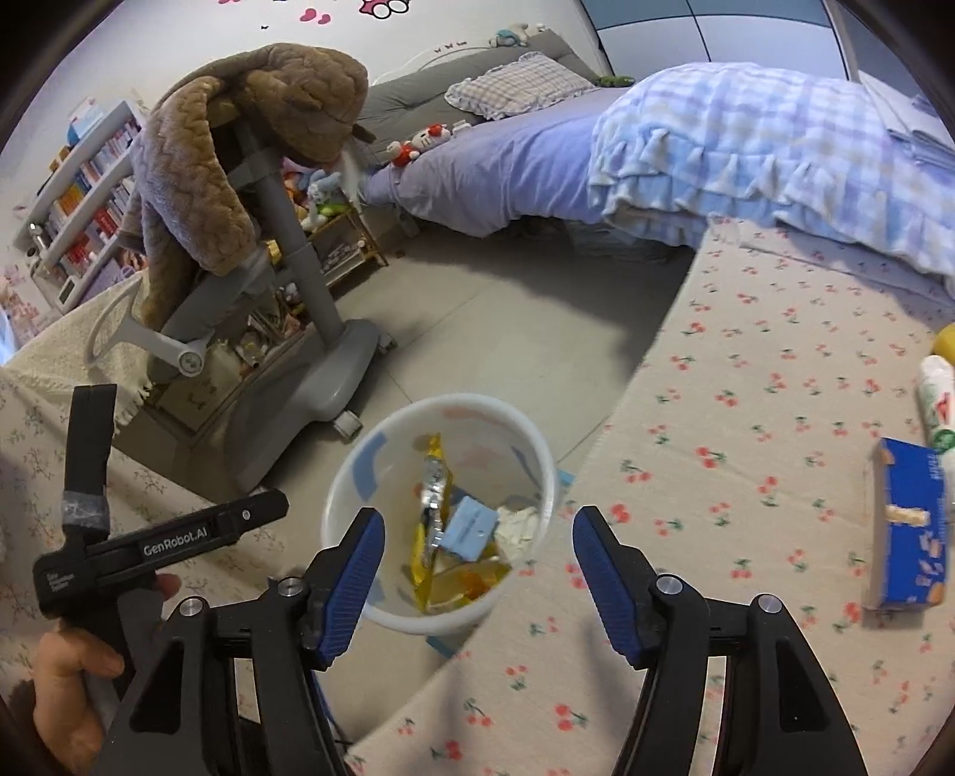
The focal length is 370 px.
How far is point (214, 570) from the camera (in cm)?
46.1
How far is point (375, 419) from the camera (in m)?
0.845
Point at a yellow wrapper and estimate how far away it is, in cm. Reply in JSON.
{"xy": [433, 514], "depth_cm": 31.9}
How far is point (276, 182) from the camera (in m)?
0.631
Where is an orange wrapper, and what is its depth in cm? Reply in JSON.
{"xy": [472, 582], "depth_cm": 29.4}
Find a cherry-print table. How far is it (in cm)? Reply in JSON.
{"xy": [746, 430], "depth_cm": 17.7}
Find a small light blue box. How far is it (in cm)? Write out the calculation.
Position in the image: (472, 529)
Edge pixels: (457, 556), (483, 504)
Span in pixels = √((483 - 457)² + (556 - 504)²) = 58 px
Actual span ≈ 4.9 cm
Depth = focal length · actual span / span in pixels = 370 · 4.9 / 58 = 31.3 cm
